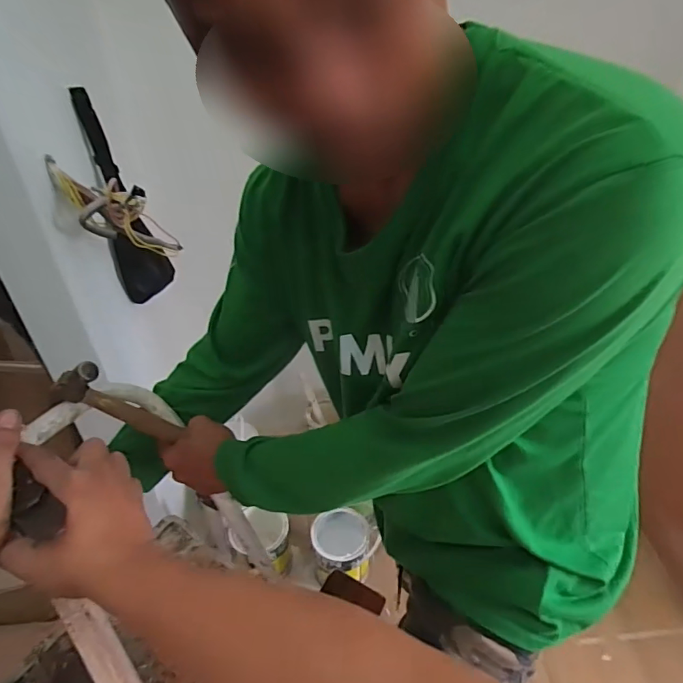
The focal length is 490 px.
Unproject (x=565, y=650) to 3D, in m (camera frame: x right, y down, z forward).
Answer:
(0.576, 0.795, 1.254)

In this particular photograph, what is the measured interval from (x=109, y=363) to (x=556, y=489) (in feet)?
2.714

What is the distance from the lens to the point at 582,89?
27.3cm

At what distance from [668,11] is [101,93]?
55.20 inches

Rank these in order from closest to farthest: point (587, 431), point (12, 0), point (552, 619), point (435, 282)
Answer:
point (435, 282), point (587, 431), point (552, 619), point (12, 0)

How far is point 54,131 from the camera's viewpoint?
2.695 ft

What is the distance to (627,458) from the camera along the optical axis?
0.522 meters

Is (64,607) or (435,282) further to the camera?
(64,607)

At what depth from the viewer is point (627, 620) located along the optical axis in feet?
4.373

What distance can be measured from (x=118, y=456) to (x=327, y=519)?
3.533ft

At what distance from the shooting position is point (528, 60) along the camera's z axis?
0.299 m

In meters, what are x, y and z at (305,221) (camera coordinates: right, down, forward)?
(-0.036, -0.119, 0.483)

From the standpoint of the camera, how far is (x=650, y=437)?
56.62 inches

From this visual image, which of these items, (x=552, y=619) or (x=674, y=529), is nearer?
(x=552, y=619)

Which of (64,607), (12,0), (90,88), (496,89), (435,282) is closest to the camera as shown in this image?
(496,89)

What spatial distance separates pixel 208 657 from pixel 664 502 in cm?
155.3

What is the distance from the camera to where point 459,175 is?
33.3cm

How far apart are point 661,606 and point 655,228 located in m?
1.535

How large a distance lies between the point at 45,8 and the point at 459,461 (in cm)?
93.8

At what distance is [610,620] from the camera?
52.77 inches

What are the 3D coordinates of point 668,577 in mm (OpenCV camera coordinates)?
(935, 676, 1394)

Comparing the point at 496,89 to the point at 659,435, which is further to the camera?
the point at 659,435

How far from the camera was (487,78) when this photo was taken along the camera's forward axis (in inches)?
12.26
